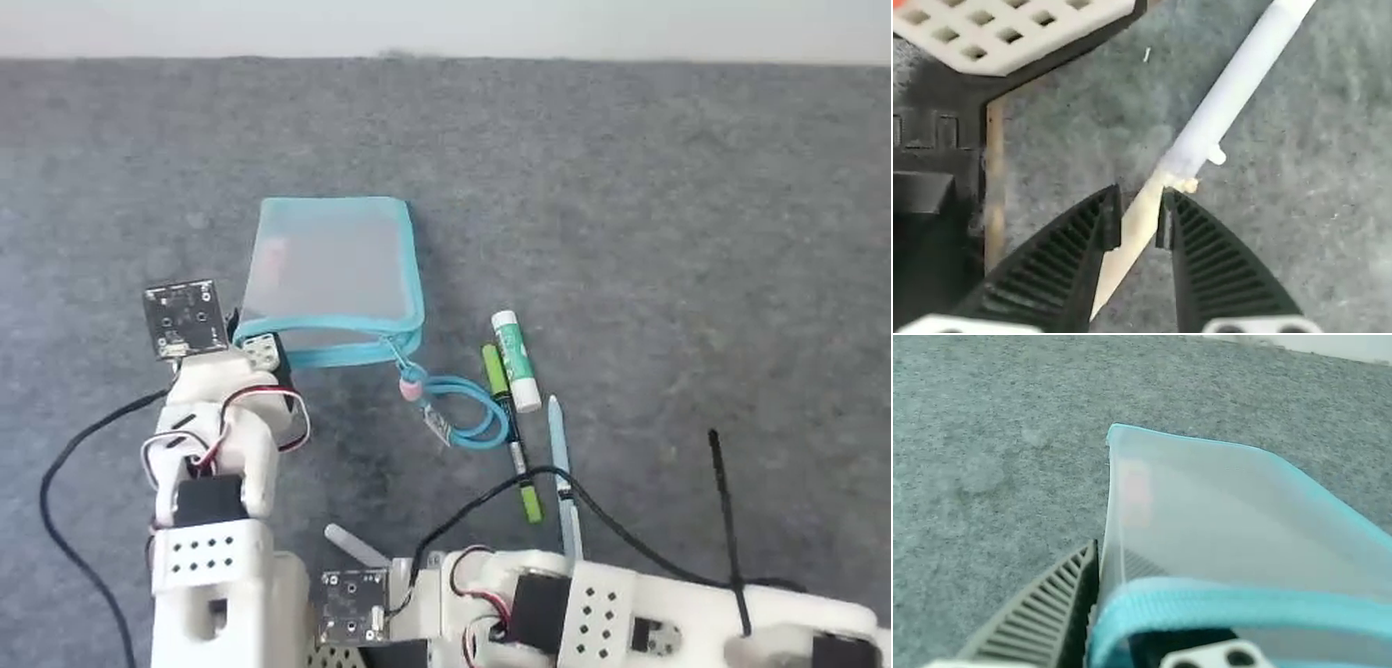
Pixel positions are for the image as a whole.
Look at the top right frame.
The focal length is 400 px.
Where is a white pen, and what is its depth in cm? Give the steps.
Pixel: (1246, 74)
Edges: (1182, 131), (1224, 161)
Apparent size = √((1224 − 1182)² + (161 − 131)²) = 52 px
Physical size ≈ 1.8 cm
Depth = focal length × physical size ÷ apparent size = 400 × 1.8 ÷ 52 = 13.8 cm
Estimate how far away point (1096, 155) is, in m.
0.136
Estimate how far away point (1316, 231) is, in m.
0.145
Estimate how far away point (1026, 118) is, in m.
0.133
